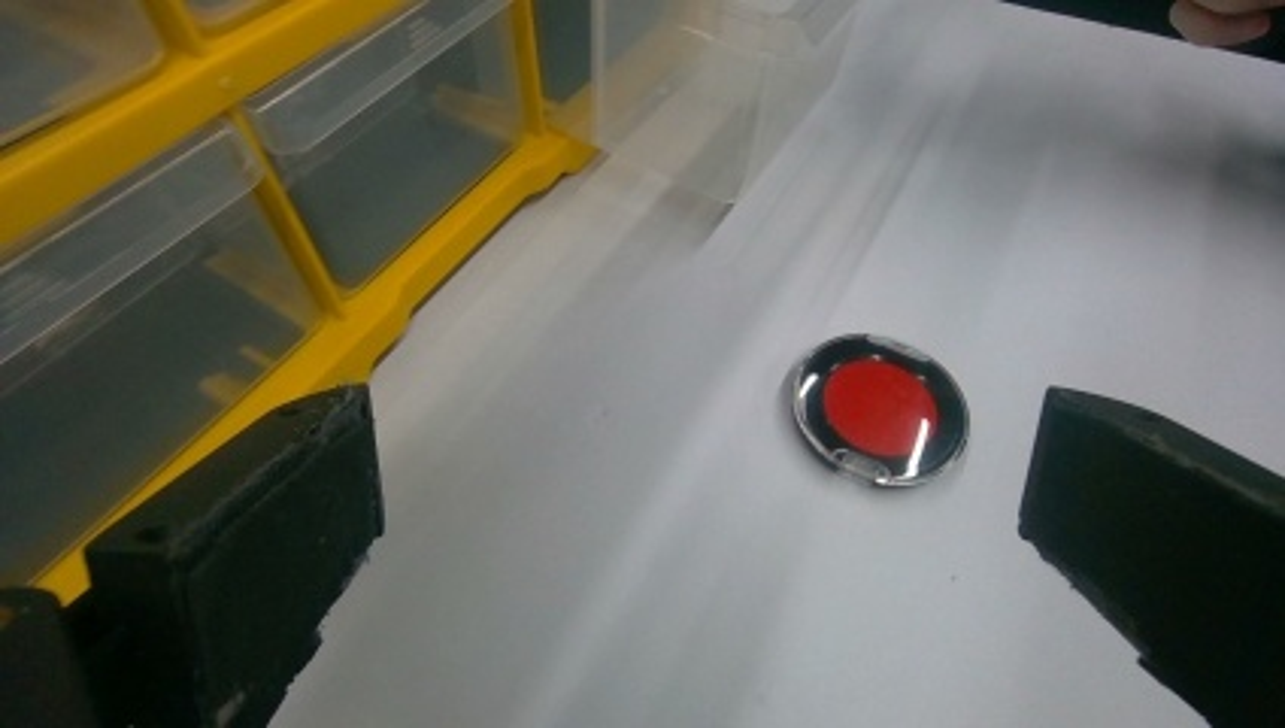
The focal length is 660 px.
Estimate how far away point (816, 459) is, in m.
0.233
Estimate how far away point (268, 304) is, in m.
0.209
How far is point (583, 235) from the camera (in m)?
0.295
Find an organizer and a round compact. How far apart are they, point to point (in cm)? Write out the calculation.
Organizer: at (159, 310), depth ≈ 17.9 cm
Round compact: at (880, 411), depth ≈ 23.4 cm
Offset in the image plane ≈ 21.9 cm
Depth offset = 23.4 − 17.9 = 5.5 cm
Total distance = √(offset in the image plane² + depth offset²) = √(21.9² + 5.5²) = 22.6 cm
